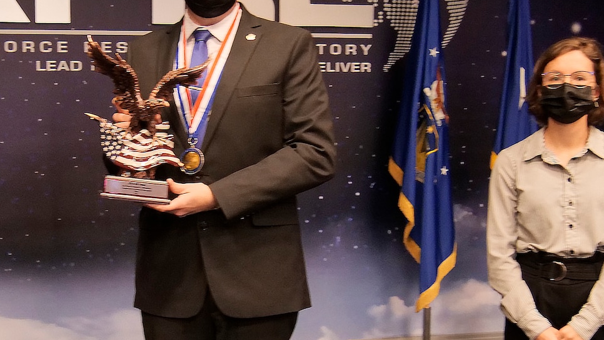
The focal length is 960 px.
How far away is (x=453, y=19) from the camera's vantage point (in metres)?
4.93

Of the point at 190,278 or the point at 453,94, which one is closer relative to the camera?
the point at 190,278

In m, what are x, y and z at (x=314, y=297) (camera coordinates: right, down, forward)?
(0.06, 0.64, 4.79)

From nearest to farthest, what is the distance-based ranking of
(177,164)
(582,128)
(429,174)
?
(177,164)
(582,128)
(429,174)

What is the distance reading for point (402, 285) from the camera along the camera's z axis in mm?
4933

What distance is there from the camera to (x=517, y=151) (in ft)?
9.60

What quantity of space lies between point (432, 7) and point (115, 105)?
2398 millimetres

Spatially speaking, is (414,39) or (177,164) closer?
(177,164)

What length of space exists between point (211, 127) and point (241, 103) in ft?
0.32

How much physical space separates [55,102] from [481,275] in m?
2.34

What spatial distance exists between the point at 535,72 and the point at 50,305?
2515 millimetres

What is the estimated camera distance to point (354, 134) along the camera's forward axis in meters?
4.79

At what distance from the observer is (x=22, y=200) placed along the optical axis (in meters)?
4.27

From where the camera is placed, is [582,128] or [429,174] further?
[429,174]

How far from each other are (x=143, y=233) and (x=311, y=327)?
236 cm

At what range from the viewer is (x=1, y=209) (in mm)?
4241

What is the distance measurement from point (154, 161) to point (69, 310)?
7.35ft

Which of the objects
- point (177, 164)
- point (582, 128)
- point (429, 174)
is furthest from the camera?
point (429, 174)

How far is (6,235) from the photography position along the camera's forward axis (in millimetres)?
4250

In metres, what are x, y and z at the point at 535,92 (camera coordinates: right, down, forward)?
(0.67, -0.22, 2.87)

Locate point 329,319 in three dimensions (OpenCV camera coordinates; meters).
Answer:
(0.14, 0.75, 4.81)

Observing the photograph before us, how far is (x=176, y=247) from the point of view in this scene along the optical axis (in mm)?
2467

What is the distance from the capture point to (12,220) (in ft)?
14.0
